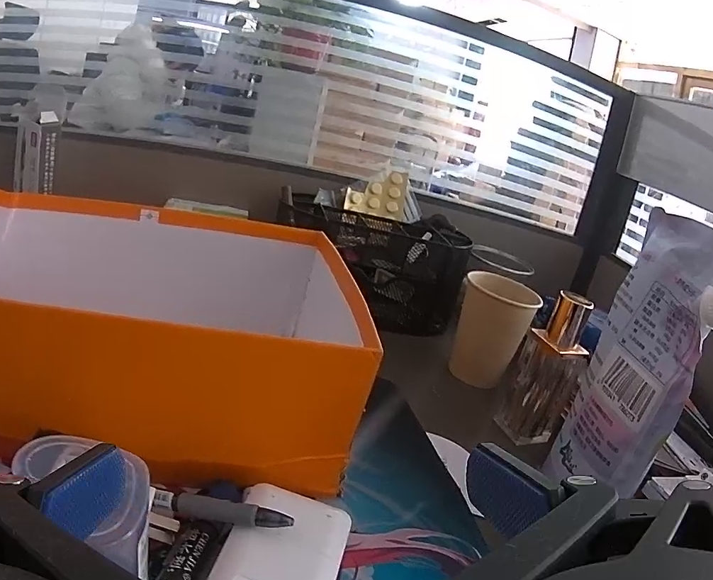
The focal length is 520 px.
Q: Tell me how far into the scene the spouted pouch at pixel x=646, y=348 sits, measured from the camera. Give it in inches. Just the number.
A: 11.2
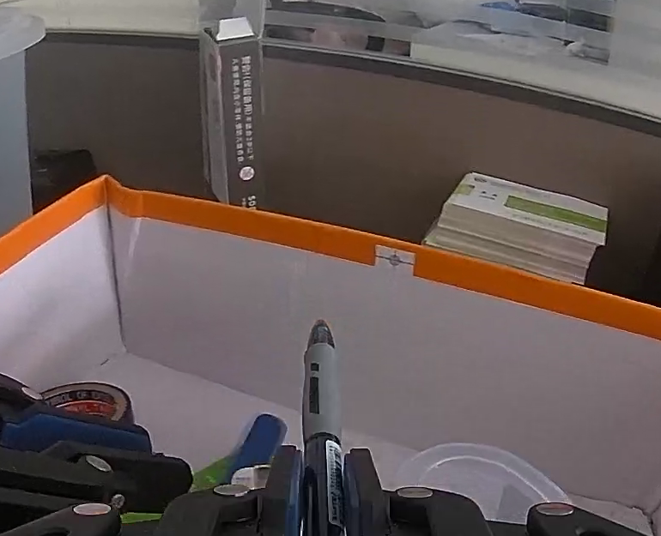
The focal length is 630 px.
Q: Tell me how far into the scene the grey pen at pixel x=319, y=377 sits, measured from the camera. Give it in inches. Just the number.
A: 6.1
